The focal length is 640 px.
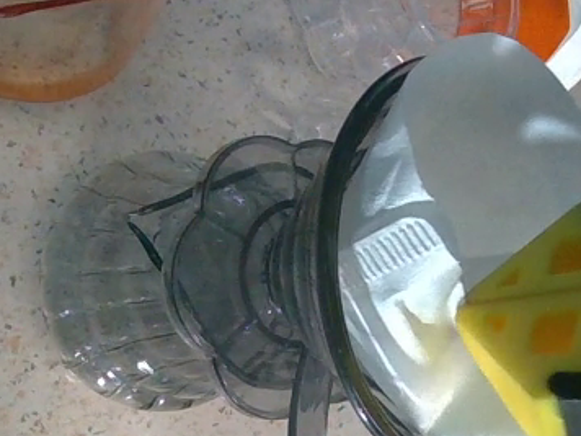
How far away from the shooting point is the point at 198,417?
29.7 cm

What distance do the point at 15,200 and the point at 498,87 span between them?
0.629 ft

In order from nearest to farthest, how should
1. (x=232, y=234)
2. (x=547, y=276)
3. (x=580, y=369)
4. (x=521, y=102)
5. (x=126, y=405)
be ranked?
(x=580, y=369) → (x=547, y=276) → (x=521, y=102) → (x=232, y=234) → (x=126, y=405)

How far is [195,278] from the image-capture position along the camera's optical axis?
0.630 feet

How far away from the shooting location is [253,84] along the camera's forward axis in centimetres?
33.7

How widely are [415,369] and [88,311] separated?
0.152 metres

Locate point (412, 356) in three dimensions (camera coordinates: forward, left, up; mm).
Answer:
(132, -26, -29)

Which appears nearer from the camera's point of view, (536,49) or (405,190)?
(405,190)

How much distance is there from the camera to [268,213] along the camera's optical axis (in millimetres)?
205

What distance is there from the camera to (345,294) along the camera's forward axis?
0.428 ft

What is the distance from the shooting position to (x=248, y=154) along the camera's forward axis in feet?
0.678

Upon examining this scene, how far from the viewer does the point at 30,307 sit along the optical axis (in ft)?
0.835

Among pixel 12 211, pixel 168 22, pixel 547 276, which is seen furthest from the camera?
pixel 168 22

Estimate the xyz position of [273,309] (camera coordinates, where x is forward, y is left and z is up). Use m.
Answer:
(0.202, 0.005, -0.029)

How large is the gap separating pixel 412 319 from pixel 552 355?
2.9 cm

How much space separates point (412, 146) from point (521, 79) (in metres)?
0.050

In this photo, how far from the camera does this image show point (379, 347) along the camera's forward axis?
132 mm

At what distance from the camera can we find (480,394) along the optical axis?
0.432ft

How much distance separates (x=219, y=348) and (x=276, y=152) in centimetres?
6.7

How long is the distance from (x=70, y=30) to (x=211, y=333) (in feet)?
0.519

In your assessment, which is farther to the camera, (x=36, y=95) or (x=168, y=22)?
(x=168, y=22)

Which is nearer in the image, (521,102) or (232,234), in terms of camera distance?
(521,102)

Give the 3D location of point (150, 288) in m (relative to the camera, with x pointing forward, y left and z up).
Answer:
(0.209, 0.045, -0.023)
